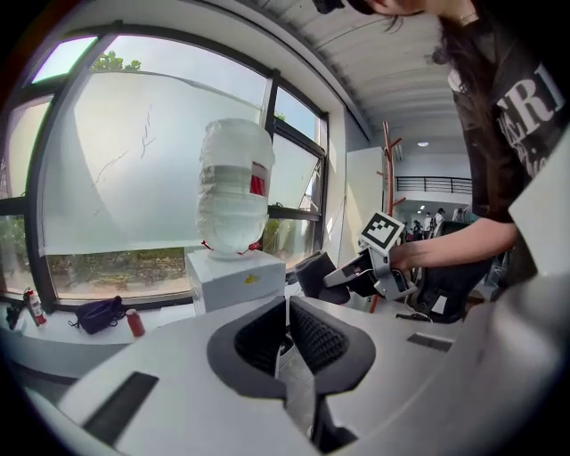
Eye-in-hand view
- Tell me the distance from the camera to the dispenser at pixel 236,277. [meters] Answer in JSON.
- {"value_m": 0.353}
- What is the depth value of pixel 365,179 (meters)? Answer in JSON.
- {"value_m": 1.303}
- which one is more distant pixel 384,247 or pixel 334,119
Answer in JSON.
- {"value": "pixel 334,119"}
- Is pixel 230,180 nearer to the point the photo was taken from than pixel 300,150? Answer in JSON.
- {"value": true}
